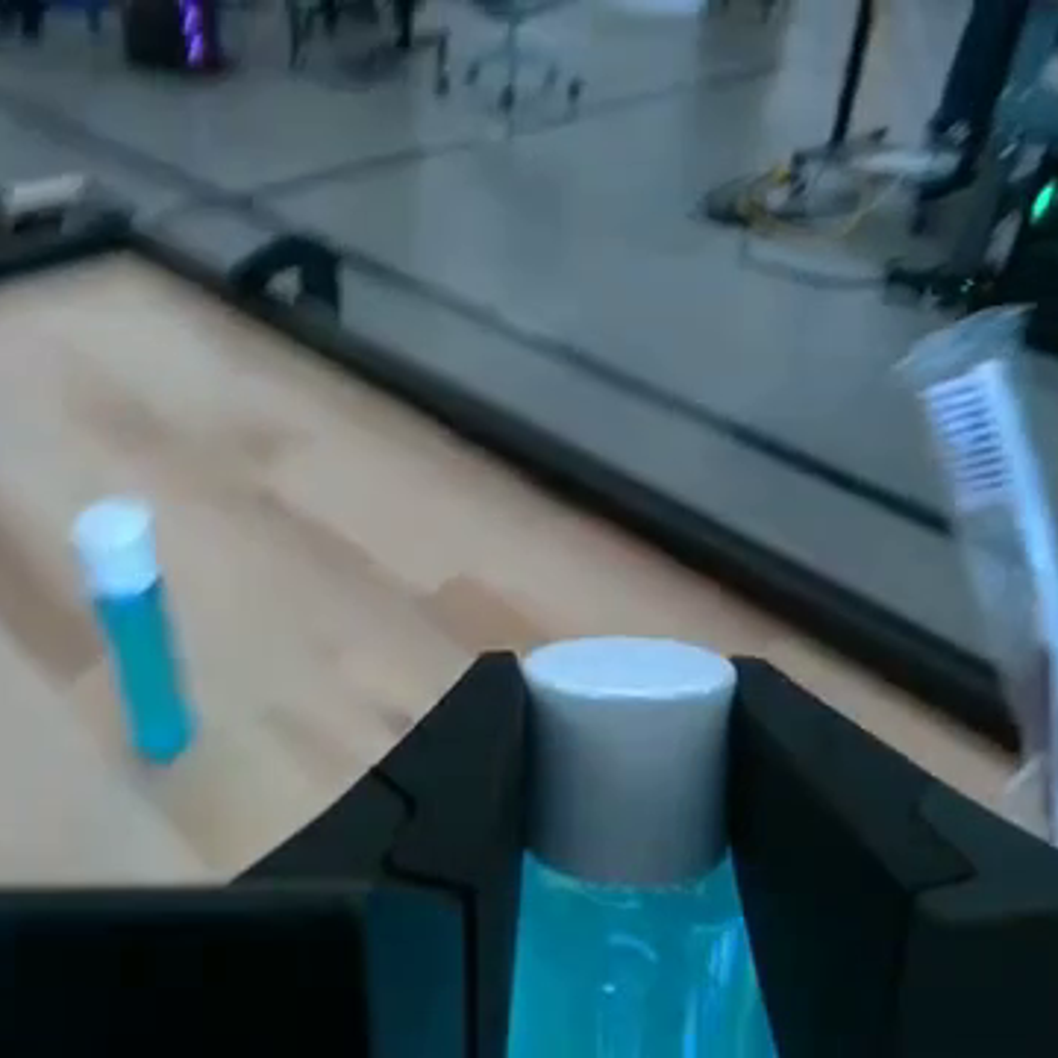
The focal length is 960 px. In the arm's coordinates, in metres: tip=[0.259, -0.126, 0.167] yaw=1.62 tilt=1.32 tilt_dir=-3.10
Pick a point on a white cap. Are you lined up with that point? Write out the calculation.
White cap: at (627, 721)
Where the gripper would land if lowered straight down: (625, 693)
Gap right in the picture ≈ -0.003 m
Gap up in the picture ≈ -0.017 m
Picture right, in the arm's axes = (cos(yaw), sin(yaw)) = (cos(1.62), sin(1.62)) = (-0.049, 0.999)
Picture up, in the arm's axes = (-sin(yaw), cos(yaw)) = (-0.999, -0.049)
Move = gap right · picture right + gap up · picture up = -0.003 · (-0.049, 0.999) + (-0.017) · (-0.999, -0.049) = (0.017, -0.002) m
Target = tip + move = (0.259, -0.126) + (0.017, -0.002) = (0.276, -0.128) m
Length of the move = √(0.017² + (-0.002)²) = 0.017 m
Lined up (within 0.02 m)? 0.017 < 0.02, so yes
